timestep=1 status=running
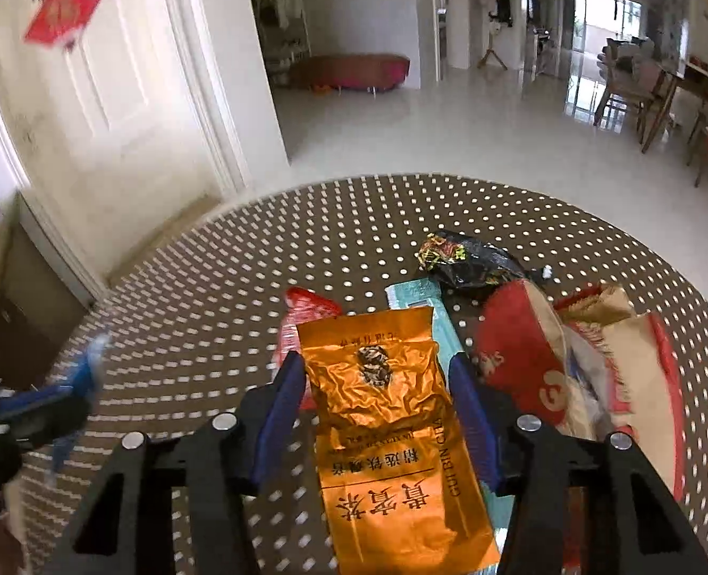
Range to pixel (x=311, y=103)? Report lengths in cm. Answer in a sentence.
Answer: Along the camera's viewing axis, pixel (x=311, y=103) is 274 cm out.
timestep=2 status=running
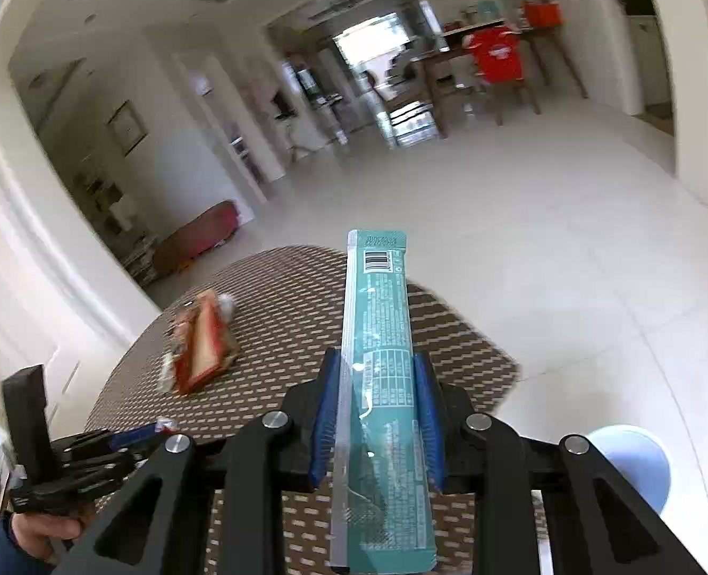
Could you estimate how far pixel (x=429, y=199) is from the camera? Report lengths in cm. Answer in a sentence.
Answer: Pixel (x=429, y=199) has a depth from the camera of 194 cm.
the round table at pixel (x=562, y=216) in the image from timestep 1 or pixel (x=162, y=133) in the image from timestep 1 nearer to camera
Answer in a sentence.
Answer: The nearer to the camera, of the round table at pixel (x=562, y=216) in the image from timestep 1 and pixel (x=162, y=133) in the image from timestep 1, is the round table at pixel (x=562, y=216) in the image from timestep 1.
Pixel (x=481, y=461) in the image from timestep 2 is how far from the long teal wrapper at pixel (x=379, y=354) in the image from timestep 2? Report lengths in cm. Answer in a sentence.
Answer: The real-world distance between the long teal wrapper at pixel (x=379, y=354) in the image from timestep 2 and pixel (x=481, y=461) in the image from timestep 2 is approximately 5 cm.
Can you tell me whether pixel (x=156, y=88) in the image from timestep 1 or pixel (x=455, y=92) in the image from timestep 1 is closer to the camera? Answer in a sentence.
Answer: Weighing pixel (x=156, y=88) in the image from timestep 1 against pixel (x=455, y=92) in the image from timestep 1 for camera distance, the nearer is pixel (x=156, y=88) in the image from timestep 1.
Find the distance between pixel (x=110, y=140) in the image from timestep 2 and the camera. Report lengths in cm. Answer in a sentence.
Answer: In camera coordinates, pixel (x=110, y=140) in the image from timestep 2 has a depth of 278 cm.
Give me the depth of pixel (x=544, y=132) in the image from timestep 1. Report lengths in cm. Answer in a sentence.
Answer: The image puts pixel (x=544, y=132) in the image from timestep 1 at a depth of 189 cm.
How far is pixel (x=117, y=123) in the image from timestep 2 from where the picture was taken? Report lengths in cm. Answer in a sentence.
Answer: Pixel (x=117, y=123) in the image from timestep 2 appears at a camera distance of 267 cm.
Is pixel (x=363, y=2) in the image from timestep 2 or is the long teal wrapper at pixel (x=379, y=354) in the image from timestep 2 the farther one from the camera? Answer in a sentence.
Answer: Checking pixel (x=363, y=2) in the image from timestep 2 against the long teal wrapper at pixel (x=379, y=354) in the image from timestep 2, the farther from the camera turns out to be pixel (x=363, y=2) in the image from timestep 2.
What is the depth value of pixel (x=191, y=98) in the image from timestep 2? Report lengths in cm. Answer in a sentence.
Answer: Pixel (x=191, y=98) in the image from timestep 2 has a depth from the camera of 276 cm.
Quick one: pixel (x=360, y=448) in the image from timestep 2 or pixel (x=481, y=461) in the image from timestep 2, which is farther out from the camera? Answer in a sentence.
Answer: Of pixel (x=481, y=461) in the image from timestep 2 and pixel (x=360, y=448) in the image from timestep 2, the one farther from the camera is pixel (x=360, y=448) in the image from timestep 2.
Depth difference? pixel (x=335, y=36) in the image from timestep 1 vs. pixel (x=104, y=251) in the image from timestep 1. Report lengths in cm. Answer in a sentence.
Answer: From the viewpoint, pixel (x=335, y=36) in the image from timestep 1 is farther than pixel (x=104, y=251) in the image from timestep 1 by approximately 133 cm.
